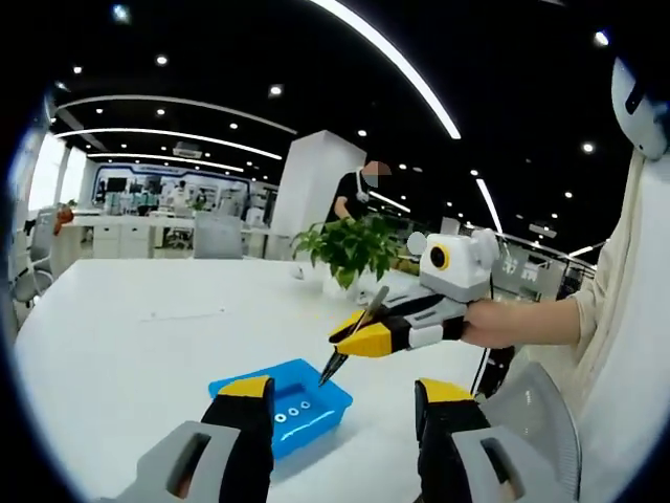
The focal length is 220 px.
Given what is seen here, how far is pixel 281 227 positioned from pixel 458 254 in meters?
3.362

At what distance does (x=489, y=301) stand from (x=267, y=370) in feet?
1.019

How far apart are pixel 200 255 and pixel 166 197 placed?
3.958 meters

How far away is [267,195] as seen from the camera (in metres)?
4.970

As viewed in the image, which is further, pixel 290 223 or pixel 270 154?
pixel 270 154

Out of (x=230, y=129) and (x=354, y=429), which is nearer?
(x=354, y=429)

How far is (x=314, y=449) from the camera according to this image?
22.3 centimetres

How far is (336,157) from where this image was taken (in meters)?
2.995

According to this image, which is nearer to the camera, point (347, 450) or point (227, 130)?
point (347, 450)

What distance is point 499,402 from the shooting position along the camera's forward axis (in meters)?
0.278

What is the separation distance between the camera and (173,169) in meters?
3.480

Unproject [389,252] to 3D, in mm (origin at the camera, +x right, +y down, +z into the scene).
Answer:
(158, -73, 803)

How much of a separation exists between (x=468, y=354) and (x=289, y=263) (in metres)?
1.026

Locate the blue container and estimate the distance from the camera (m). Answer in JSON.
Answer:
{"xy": [315, 428], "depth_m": 0.231}

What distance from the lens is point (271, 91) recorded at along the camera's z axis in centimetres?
213.5

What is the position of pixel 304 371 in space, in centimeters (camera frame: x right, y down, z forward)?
(-7.1, 16.4, 33.6)

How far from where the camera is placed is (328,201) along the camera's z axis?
122.43 inches

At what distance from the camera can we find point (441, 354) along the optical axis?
55.6 centimetres

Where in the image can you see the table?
(127, 335)
